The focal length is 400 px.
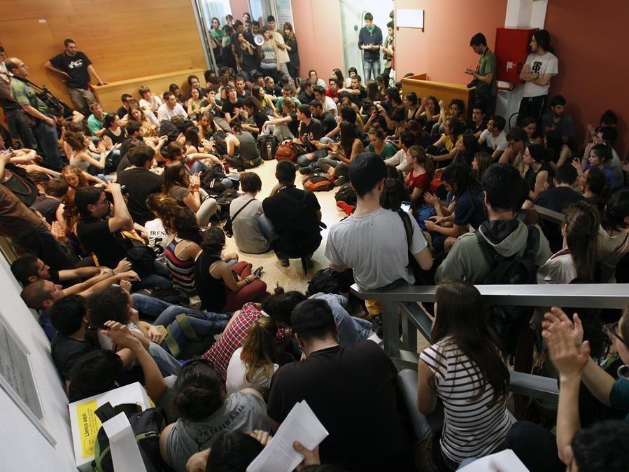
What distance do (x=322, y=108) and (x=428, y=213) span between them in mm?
3985

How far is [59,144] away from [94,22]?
3.74 m

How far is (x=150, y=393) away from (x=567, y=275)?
244 cm

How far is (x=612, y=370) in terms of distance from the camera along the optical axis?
1495 millimetres

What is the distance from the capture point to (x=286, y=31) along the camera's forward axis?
456 inches

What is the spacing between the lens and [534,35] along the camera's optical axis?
545 cm

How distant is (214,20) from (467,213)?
11.8 metres

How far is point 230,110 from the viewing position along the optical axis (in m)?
8.76

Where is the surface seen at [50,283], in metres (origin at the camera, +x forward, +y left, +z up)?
(2.81, 1.72, -0.31)

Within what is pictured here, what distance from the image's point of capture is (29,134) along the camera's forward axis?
7017 mm

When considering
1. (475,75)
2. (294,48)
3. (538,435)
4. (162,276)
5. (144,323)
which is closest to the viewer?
(538,435)

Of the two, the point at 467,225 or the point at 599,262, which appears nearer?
the point at 599,262

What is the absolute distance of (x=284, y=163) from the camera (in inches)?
168

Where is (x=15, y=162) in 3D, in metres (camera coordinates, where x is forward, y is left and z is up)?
(5.27, 3.64, 0.91)

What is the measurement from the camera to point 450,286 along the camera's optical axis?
1573 millimetres

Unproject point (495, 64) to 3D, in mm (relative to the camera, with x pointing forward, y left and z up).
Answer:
(5994, -2846, 2701)

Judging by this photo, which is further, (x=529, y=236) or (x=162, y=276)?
(x=162, y=276)

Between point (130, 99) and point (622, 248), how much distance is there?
8.00 meters

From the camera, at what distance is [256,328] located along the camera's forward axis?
229 centimetres

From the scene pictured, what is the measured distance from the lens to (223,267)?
11.0 ft

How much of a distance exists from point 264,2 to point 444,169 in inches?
469

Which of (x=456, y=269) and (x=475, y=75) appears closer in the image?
(x=456, y=269)

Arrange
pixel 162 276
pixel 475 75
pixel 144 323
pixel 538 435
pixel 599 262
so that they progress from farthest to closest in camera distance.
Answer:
1. pixel 475 75
2. pixel 162 276
3. pixel 144 323
4. pixel 599 262
5. pixel 538 435
